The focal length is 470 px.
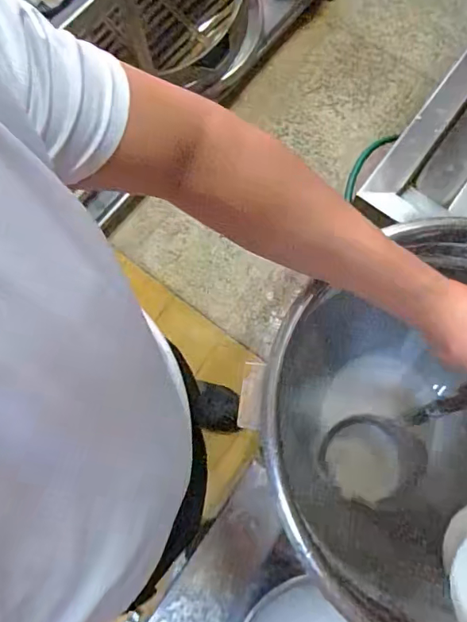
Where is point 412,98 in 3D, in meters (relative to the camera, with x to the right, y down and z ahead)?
(0.669, -0.795, 1.646)

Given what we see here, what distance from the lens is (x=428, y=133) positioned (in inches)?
29.25

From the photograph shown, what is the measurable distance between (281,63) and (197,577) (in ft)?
5.466

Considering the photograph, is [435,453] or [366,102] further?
[366,102]

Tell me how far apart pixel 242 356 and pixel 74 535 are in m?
1.197

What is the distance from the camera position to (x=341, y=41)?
5.453 feet

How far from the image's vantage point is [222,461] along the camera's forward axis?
1.430m

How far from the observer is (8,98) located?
22.4 cm

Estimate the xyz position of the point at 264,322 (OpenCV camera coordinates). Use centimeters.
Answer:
(9.9, 2.5, 150.4)

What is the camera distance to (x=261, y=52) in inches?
67.00

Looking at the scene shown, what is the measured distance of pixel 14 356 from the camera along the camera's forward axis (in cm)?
23.7

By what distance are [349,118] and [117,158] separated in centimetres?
155.3

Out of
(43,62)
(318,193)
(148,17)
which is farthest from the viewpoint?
(148,17)

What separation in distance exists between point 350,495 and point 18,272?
554mm

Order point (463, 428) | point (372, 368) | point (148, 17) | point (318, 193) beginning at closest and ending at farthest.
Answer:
point (318, 193)
point (463, 428)
point (372, 368)
point (148, 17)

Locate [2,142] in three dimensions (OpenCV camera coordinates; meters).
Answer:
(-0.110, -0.082, 0.221)

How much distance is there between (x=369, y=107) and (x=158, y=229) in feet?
2.970

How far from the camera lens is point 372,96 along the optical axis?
1.661 meters

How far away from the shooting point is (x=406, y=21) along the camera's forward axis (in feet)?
5.649

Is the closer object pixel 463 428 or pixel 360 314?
pixel 463 428

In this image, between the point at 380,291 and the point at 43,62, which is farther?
the point at 380,291

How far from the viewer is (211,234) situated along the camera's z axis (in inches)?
61.09

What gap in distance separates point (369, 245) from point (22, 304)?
0.250m
